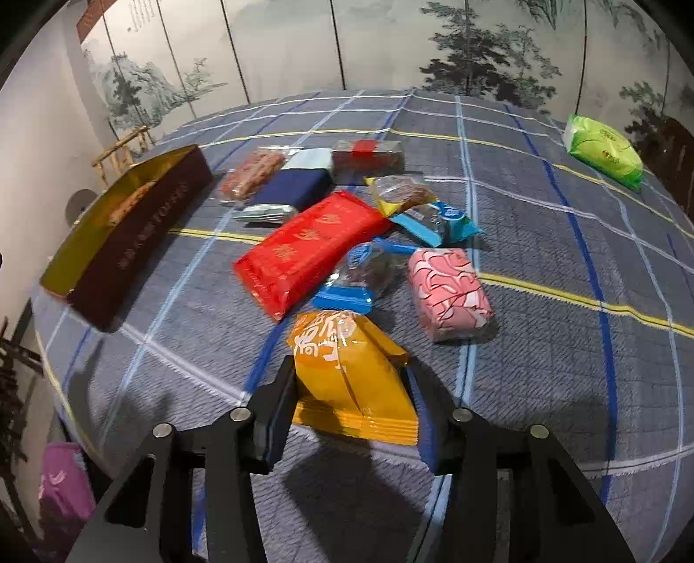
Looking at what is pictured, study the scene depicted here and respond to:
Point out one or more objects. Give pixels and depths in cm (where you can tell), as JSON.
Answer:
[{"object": "blue-edged clear pack", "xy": [358, 276]}, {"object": "orange pack", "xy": [349, 368], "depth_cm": 9.6}, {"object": "pink pack", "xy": [450, 294], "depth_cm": 12.1}, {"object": "navy pack", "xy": [291, 188], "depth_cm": 21.3}, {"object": "yellow-edged pack", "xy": [402, 193], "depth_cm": 18.2}, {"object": "green pack", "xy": [604, 149]}]

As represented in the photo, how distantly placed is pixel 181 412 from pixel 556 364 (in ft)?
0.705

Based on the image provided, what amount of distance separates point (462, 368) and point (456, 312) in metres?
0.031

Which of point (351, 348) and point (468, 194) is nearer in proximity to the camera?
point (351, 348)

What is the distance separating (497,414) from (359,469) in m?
0.070

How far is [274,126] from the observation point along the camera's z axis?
0.387m

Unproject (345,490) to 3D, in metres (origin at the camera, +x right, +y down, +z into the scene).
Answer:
(-0.001, 0.092, 0.094)

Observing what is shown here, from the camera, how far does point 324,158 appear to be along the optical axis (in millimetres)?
241

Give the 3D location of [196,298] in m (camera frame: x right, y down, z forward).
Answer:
(-0.108, 0.011, 0.174)

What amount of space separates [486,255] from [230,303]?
173 millimetres

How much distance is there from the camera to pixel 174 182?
235 millimetres

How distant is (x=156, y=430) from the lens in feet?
0.196

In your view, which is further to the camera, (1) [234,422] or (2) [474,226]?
(2) [474,226]

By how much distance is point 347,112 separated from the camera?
1.261 feet

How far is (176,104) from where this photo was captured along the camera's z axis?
1160mm

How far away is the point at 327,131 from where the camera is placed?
332mm

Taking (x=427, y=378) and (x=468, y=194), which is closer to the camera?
(x=427, y=378)

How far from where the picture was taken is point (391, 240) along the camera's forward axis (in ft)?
0.602
